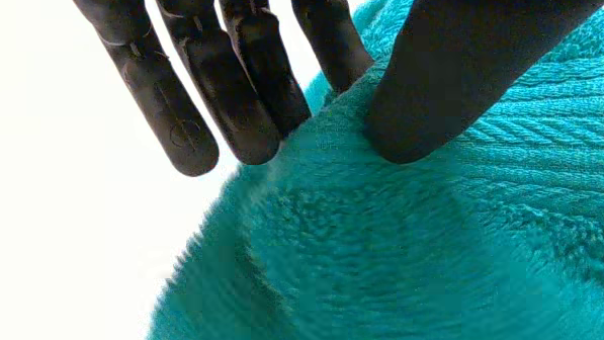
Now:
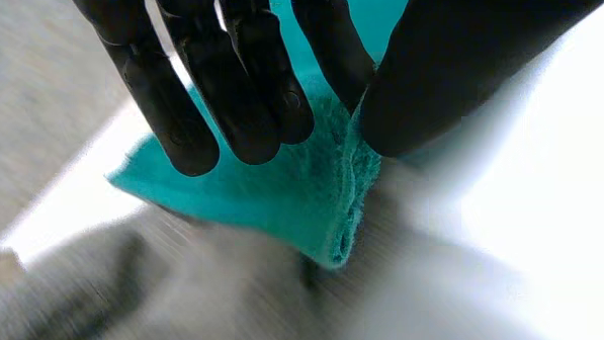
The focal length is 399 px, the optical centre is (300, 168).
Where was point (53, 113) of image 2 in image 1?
out of view
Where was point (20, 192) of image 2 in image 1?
out of view
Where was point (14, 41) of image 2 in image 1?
out of view
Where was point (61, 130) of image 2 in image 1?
out of view
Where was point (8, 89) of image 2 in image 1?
out of view
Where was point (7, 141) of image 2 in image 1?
out of view
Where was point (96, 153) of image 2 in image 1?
out of view
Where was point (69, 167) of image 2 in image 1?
out of view
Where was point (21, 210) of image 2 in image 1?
out of view
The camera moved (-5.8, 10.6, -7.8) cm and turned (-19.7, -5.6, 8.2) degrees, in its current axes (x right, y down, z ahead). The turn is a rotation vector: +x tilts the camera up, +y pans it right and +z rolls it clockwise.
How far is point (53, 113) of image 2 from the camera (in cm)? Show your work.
In image 1: out of view, so can't triangulate
Estimated depth ≈ 57.2 cm
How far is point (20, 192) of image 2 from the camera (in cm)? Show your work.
In image 1: out of view, so can't triangulate
Estimated depth ≈ 56.5 cm
